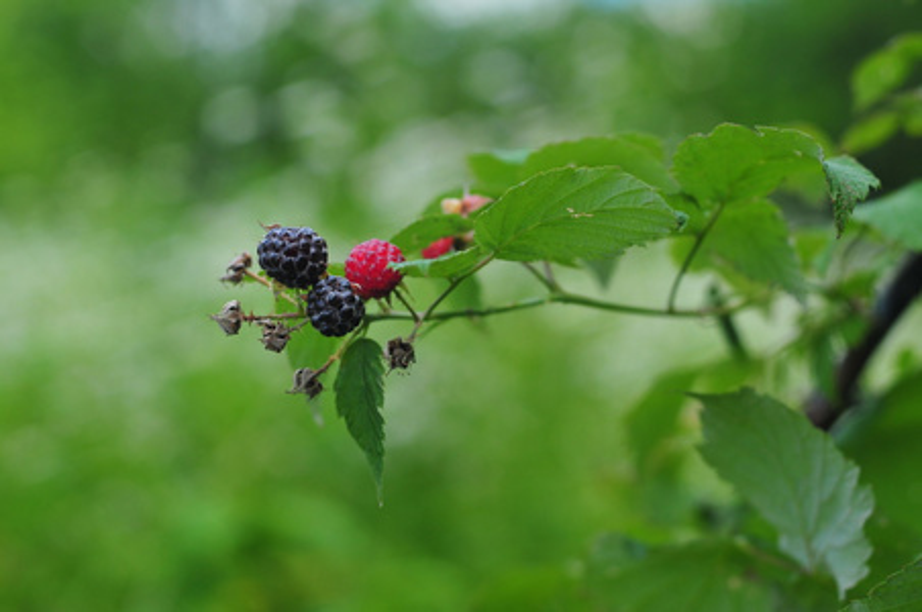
Input: How wide is the ripe black blackberry at x=292, y=256 from the gripper's point of view (millimetres)?
Output: 12
Input: Which of the berry cluster at x=313, y=276 or the thorny stem at x=561, y=300 is the shorter distance from the camera?
Output: berry cluster
Input: Estimate how far from the lens the ripe black blackberry at x=292, y=256 is. (Unit: millimetres)
Output: 234
